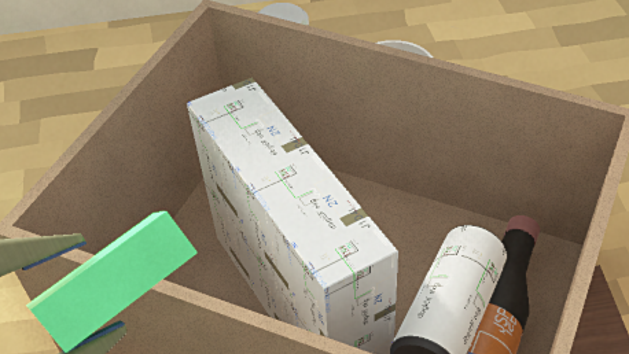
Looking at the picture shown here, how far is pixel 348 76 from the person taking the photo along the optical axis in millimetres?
746

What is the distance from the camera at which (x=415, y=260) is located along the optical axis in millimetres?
761

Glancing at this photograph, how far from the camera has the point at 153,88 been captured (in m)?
0.71

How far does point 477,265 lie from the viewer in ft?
2.04

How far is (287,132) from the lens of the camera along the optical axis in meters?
0.64

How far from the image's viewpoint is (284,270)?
1.992 ft

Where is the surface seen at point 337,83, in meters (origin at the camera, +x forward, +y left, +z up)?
(0.758, -0.021, 0.086)

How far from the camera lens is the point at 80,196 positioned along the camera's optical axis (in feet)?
2.16

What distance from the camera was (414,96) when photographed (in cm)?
72.8

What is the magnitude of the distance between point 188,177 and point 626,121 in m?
0.42

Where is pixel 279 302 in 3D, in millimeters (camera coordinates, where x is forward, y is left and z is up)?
(668, 29, -103)
